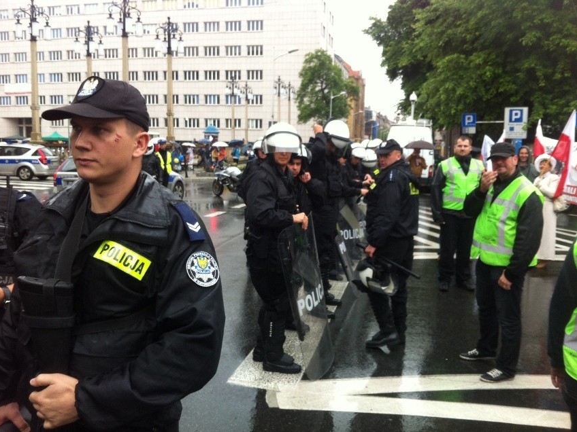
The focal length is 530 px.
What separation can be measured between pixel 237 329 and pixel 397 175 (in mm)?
2269

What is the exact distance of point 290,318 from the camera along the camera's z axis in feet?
18.0

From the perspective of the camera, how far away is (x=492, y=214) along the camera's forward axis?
4.46m

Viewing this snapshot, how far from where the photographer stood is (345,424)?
3.59m

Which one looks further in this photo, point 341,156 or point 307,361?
point 341,156

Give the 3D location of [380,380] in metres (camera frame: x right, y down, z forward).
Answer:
(0.75, 1.34, 4.32)

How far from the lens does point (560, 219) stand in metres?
15.4

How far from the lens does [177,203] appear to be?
1785 millimetres

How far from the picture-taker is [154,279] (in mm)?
1645

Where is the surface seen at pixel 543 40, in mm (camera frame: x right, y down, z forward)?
(8165, -5621, 16948)

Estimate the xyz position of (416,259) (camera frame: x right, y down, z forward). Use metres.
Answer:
(2.21, 0.76, 9.19)

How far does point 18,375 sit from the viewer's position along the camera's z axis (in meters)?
1.97

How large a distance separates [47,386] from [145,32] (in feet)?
276

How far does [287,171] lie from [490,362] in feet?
8.23

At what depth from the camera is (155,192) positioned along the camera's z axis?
178cm

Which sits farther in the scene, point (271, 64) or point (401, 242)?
point (271, 64)

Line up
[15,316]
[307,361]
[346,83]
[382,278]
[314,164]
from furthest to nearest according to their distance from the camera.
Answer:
[346,83] > [314,164] > [382,278] > [307,361] > [15,316]

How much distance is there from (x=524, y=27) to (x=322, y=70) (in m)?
47.4

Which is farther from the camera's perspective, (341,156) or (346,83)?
(346,83)

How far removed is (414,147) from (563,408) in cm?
960

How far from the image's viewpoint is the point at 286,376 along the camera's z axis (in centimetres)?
435

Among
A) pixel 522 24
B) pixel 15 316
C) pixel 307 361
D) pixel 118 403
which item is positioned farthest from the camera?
pixel 522 24

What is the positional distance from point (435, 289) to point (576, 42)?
12663 millimetres
